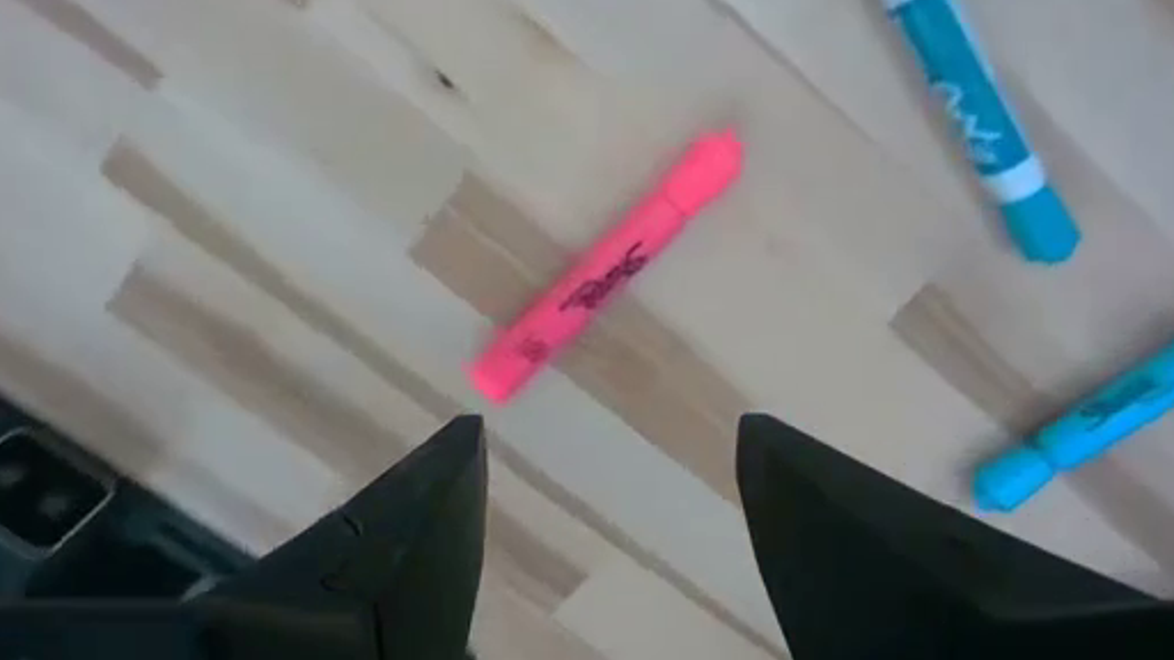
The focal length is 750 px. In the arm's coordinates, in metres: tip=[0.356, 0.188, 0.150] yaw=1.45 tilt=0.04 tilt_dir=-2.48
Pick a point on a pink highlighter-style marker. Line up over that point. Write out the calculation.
Pink highlighter-style marker: at (606, 269)
Spot straight below the gripper: (587, 219)
Offset right in the image ≈ 0.006 m
Offset up in the image ≈ -0.014 m
Image right, in the arm's axes = (cos(yaw), sin(yaw)) = (cos(1.45), sin(1.45)) = (0.121, 0.993)
Image up, in the arm's axes = (-sin(yaw), cos(yaw)) = (-0.993, 0.121)
Move = offset right * image right + offset up * image up = 0.006 * (0.121, 0.993) + (-0.014) * (-0.993, 0.121) = (0.015, 0.004) m
Goal = tip + move = (0.356, 0.188) + (0.015, 0.004) = (0.371, 0.192) m
Length of the move = sqrt(0.015^2 + 0.004^2) = 0.016 m
Lined up before moving (within 0.02 m)? 0.016 < 0.02, so yes
